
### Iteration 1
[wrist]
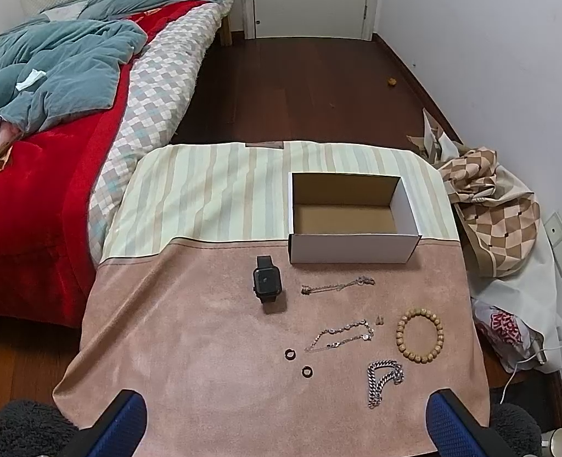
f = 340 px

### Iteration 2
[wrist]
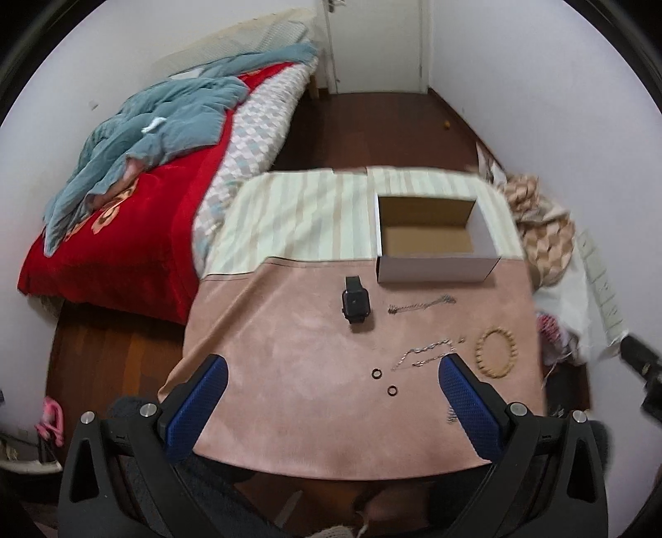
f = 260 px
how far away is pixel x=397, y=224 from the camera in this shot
0.426 m.
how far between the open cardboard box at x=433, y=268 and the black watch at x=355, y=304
0.123 m.
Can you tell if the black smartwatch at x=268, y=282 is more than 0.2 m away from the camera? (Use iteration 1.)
Yes.
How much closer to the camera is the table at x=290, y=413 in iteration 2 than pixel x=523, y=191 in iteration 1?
0.492 m.
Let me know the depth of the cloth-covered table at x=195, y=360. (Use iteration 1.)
0.396 m.
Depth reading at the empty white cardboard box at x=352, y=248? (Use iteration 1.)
0.454 m.
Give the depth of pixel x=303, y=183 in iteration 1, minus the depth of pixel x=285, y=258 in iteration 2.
0.115 m.
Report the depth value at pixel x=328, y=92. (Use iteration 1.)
1.694 m.
